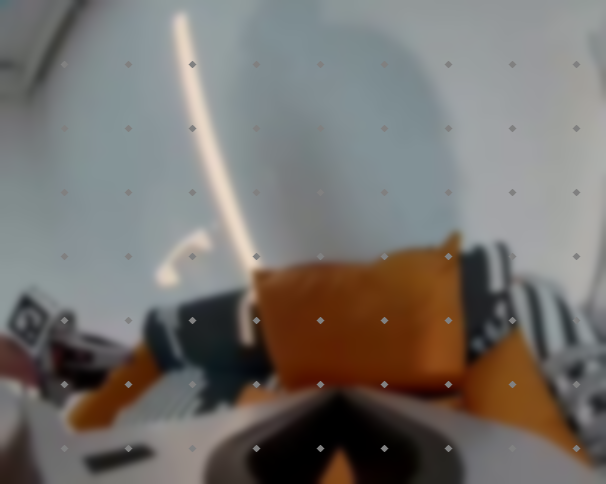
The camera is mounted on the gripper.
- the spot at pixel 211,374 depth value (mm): 769
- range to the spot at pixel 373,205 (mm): 540
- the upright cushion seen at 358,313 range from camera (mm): 391
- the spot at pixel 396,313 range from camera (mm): 356
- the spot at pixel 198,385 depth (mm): 712
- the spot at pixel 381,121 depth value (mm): 477
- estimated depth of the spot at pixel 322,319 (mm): 425
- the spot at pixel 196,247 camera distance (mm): 778
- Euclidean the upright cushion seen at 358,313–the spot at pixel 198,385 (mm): 764
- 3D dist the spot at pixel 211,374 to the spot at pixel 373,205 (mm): 899
